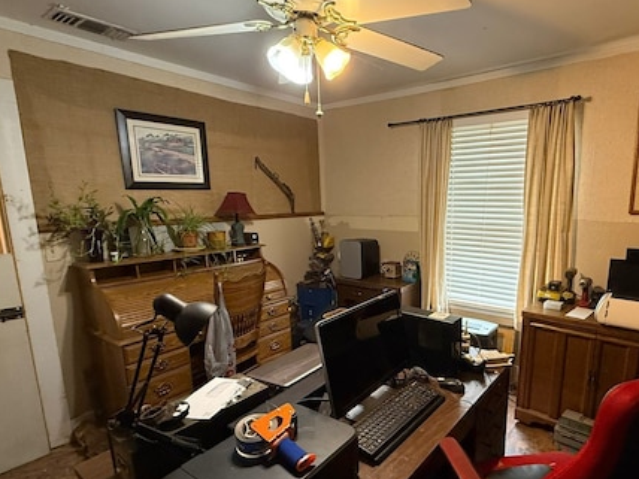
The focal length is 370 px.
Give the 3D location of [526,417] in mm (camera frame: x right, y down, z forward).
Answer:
(1443, 1241, 2298)

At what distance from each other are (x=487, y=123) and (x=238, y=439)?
2.86 m

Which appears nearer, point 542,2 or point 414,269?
point 542,2

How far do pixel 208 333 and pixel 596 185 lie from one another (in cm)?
285

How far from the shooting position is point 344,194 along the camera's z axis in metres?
4.01

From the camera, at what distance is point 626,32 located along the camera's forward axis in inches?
81.9

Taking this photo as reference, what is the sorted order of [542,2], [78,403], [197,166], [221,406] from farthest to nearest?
[197,166] > [78,403] > [542,2] > [221,406]

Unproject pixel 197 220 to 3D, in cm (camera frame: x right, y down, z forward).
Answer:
(-88, -12, 305)

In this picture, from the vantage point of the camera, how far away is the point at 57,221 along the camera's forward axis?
104 inches

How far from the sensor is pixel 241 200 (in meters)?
3.32

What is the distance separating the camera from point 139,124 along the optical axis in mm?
2988

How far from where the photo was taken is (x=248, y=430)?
0.98 meters

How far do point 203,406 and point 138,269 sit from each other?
1.73 m

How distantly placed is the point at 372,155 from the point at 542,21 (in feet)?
6.20

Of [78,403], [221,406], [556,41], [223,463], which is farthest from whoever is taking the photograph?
[78,403]

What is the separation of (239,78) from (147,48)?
0.73 metres

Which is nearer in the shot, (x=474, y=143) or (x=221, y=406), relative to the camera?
(x=221, y=406)

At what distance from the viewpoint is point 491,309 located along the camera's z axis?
9.69ft

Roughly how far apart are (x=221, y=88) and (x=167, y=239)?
1.33 metres

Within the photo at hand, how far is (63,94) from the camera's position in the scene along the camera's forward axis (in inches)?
106

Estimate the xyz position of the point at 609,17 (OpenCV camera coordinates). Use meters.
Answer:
(1.59, -1.21, 1.91)

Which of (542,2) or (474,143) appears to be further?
(474,143)

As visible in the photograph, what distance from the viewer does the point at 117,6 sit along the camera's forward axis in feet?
7.22
